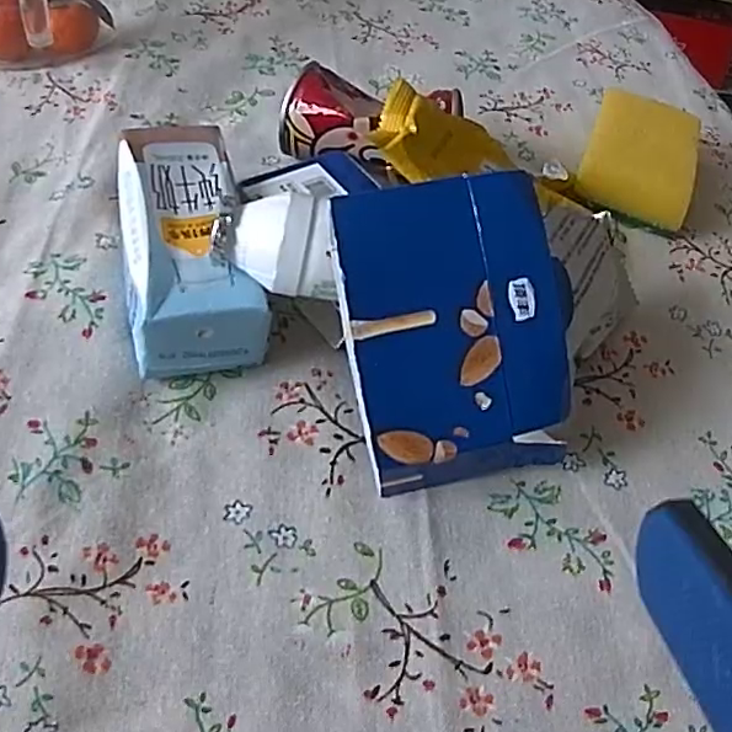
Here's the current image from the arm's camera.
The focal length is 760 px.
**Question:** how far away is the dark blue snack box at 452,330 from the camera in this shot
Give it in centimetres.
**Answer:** That's 24.1 cm.

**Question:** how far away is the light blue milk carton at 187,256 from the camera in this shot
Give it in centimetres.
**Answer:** That's 28.8 cm.

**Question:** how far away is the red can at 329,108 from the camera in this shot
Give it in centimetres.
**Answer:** That's 34.9 cm.

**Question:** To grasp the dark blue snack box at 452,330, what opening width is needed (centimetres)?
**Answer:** Around 7.5 cm across.

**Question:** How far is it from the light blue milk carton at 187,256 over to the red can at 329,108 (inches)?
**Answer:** ~4.3 in

